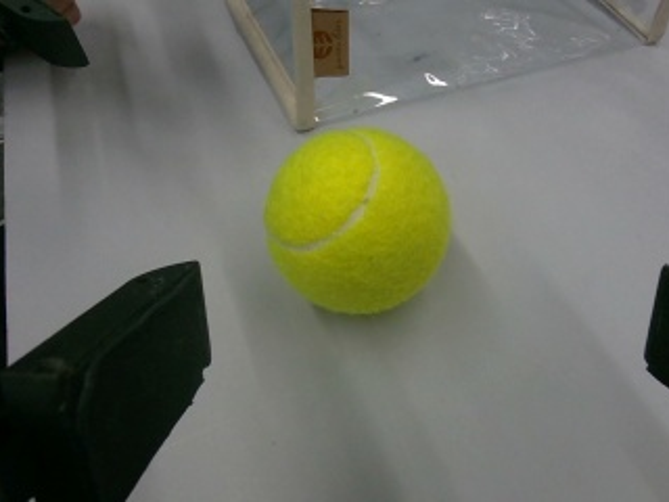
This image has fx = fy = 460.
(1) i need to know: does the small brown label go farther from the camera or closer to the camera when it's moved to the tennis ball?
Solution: Closer.
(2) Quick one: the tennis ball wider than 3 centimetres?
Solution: Yes.
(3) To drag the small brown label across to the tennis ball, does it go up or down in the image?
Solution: Down.
